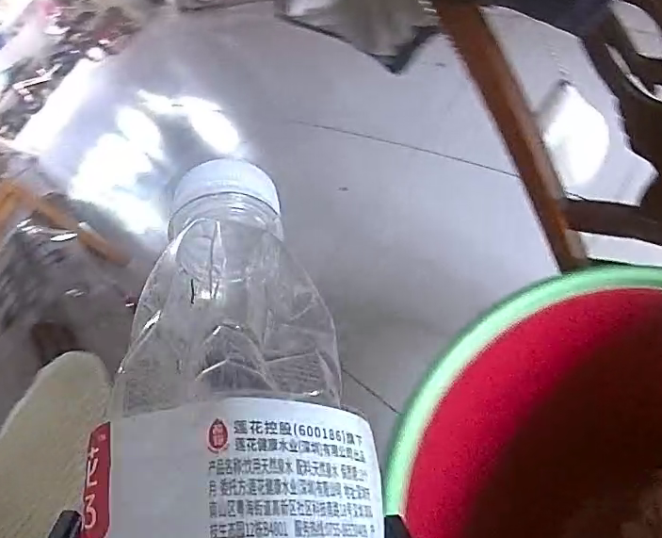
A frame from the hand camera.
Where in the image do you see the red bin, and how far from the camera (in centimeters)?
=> (622, 408), 35 centimeters
